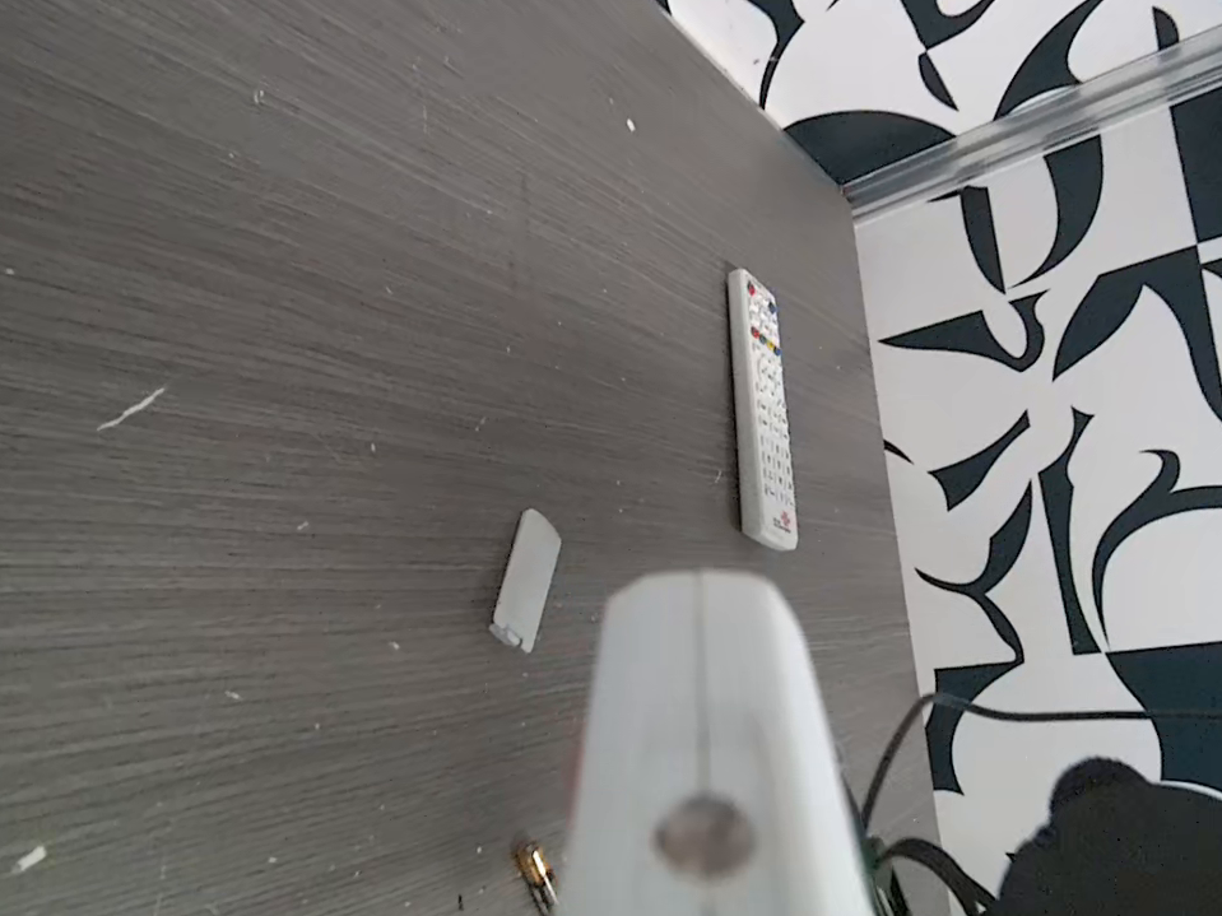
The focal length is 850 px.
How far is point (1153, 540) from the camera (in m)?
0.770
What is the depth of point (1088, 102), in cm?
81.1
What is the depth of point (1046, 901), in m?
0.161
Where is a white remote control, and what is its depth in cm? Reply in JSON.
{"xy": [765, 466], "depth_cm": 56.4}
